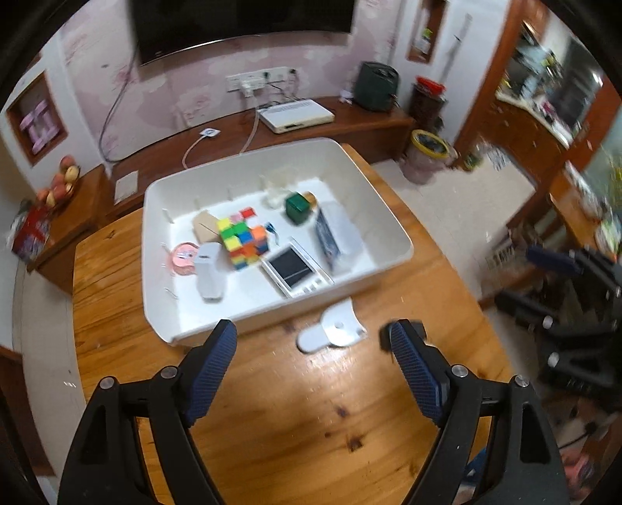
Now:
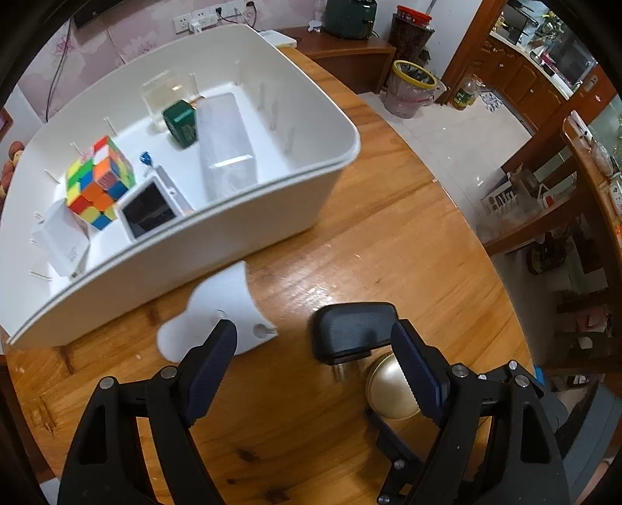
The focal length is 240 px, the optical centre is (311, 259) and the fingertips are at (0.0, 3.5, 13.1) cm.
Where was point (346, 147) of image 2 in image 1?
[405, 250]
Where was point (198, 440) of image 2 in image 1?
[312, 404]
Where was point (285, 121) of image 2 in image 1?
[364, 222]
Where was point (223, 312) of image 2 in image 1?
[341, 323]
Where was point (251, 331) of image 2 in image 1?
[356, 333]
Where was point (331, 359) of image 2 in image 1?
[390, 351]
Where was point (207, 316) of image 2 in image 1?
[333, 326]
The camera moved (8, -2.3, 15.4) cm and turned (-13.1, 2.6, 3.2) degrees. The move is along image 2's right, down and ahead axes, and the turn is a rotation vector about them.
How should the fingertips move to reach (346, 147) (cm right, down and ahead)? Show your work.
In image 1: (405, 250)
Lens distortion: too large to triangulate
Depth by eye ≈ 11.3 cm
Right of the camera ≈ 1.8 cm
Down from the camera ≈ -5.8 cm
From the fingertips = (right, down, depth) - fingertips = (1.8, -5.8, 11.3) - (0.0, 3.5, 13.1) = (1.8, -9.3, -1.8) cm
Between the fingers? no
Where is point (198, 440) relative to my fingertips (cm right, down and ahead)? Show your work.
In image 1: (312, 404)
Lens distortion: too large to triangulate
Depth by eye ≈ 12.6 cm
Right of the camera ≈ -8.5 cm
Down from the camera ≈ 13.6 cm
From the fingertips = (right, down, depth) - fingertips = (-8.5, 13.6, 12.6) - (0.0, 3.5, 13.1) = (-8.5, 10.1, -0.5) cm
Between the fingers? no
